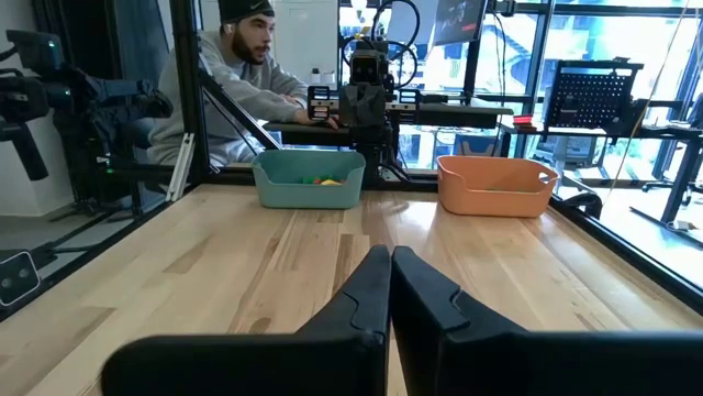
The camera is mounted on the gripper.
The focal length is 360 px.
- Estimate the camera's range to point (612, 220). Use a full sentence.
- The depth of point (612, 220) is 284.8 cm.
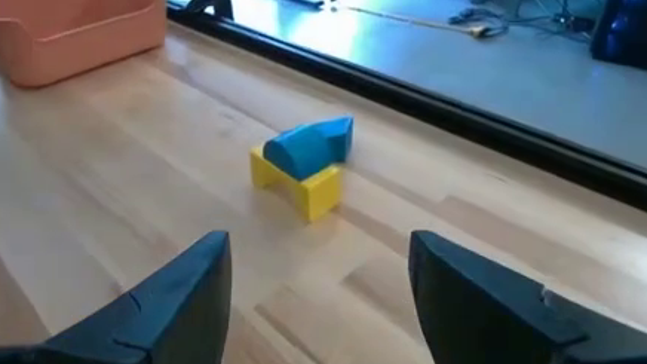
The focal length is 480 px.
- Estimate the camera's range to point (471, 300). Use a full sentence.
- The depth of point (471, 300) is 8.2 cm.
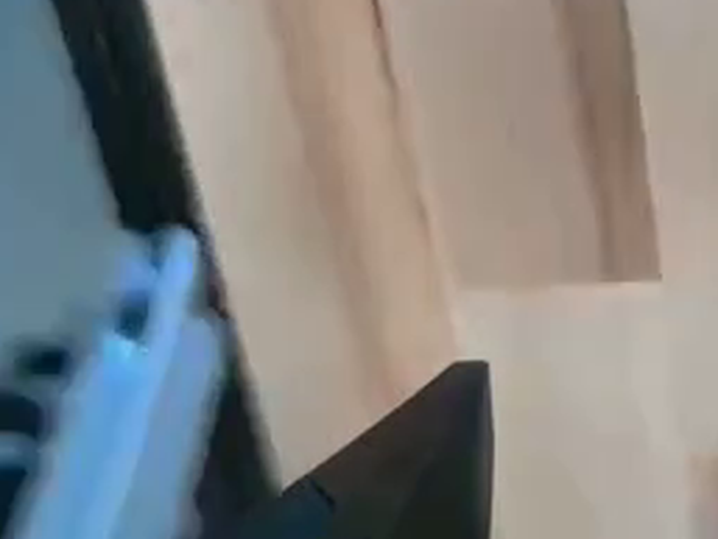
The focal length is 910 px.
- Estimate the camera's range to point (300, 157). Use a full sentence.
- The depth of point (300, 157) is 19.0 cm.
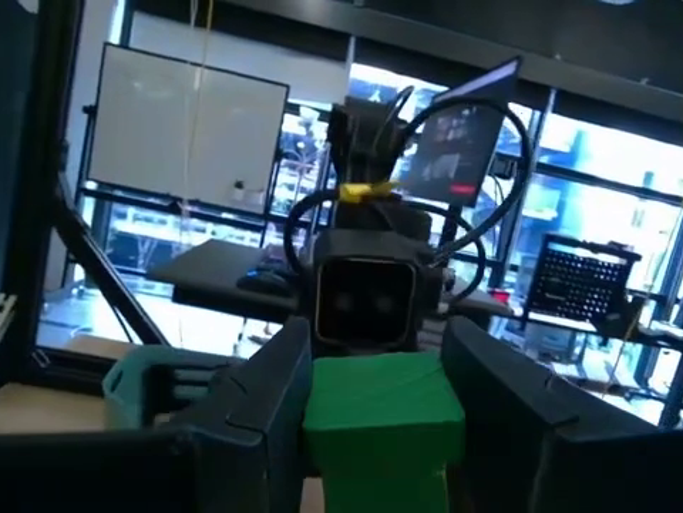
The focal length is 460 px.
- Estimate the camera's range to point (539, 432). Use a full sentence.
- The depth of point (539, 432) is 6.2 cm.
